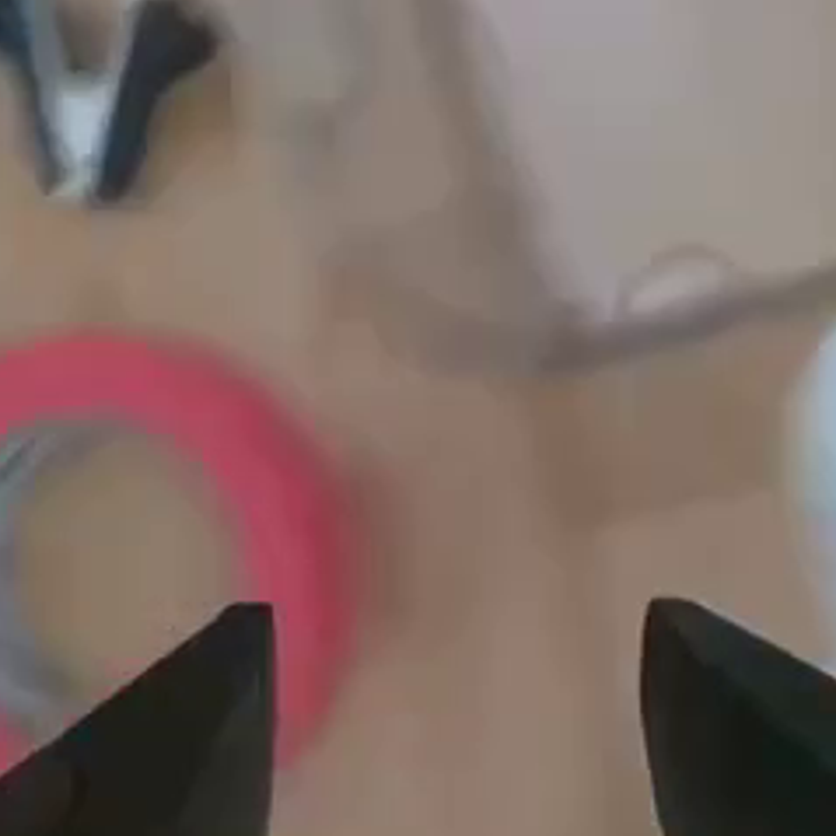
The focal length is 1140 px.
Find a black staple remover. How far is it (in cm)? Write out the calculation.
Location: (85, 64)
Endpoints: (29, 100), (203, 9)
Apparent size = √((203 − 29)² + (100 − 9)²) = 196 px
Real size ≈ 4.7 cm
Distance from the camera = focal length × real size ÷ apparent size = 1140 × 4.7 ÷ 196 = 27.3 cm
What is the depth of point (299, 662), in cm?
25.0
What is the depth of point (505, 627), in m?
0.260
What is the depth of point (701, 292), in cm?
24.3
